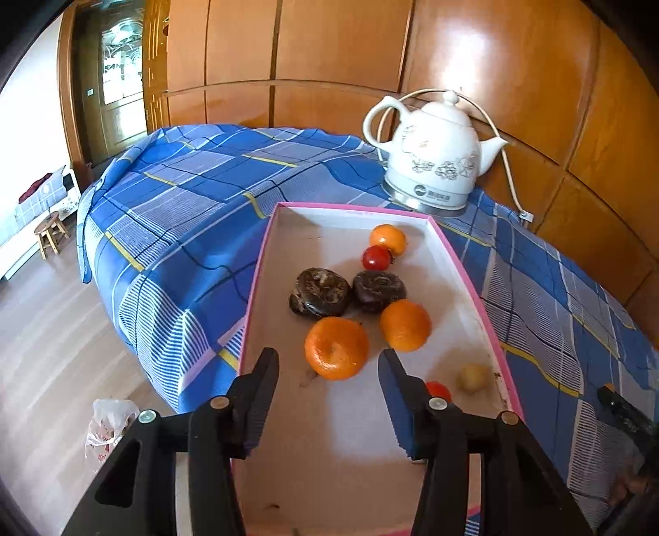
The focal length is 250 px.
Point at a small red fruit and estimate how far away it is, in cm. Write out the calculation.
Location: (377, 257)
Edges: (361, 258), (392, 258)
Size in pixels = 392 - 361 = 31 px
True size: about 3.0 cm
Distance = focal length * true size / size in pixels = 250 * 3.0 / 31 = 24.2 cm
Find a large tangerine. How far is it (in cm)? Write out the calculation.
Location: (336, 349)
Edges: (304, 350), (369, 348)
Size in pixels = sqrt((369 - 304)^2 + (350 - 348)^2) = 65 px
True size: about 4.1 cm
Distance = focal length * true size / size in pixels = 250 * 4.1 / 65 = 15.8 cm
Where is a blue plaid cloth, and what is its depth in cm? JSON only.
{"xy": [185, 198], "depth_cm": 33.2}
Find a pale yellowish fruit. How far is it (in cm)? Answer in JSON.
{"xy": [473, 377], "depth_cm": 15.5}
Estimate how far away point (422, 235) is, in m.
0.294
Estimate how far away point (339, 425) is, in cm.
14.6
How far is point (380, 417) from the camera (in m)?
0.151
